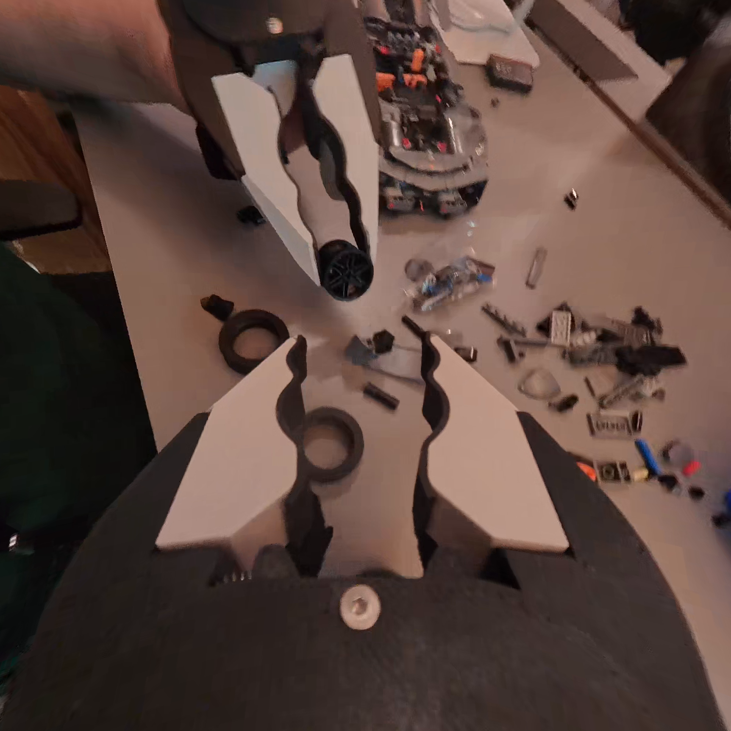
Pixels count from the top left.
Query: How far away from the viewer does the partly built car model at pixel 428,140 sit? Use inches.
Result: approximately 11.6 inches
Query: How far off is the table at pixel 177,228 from whoever took this picture? Use inches.
Result: approximately 10.1 inches
Query: From where this photo was taken, how far away is the point at 604,311? Use inches.
Result: approximately 11.6 inches
Query: distance camera the loose black tyre at pixel 331,443
Use inches.
Result: approximately 8.2 inches
Query: Tell me how far into the scene the point at 178,267 sits, measured from the camera. Use inches.
Result: approximately 9.5 inches
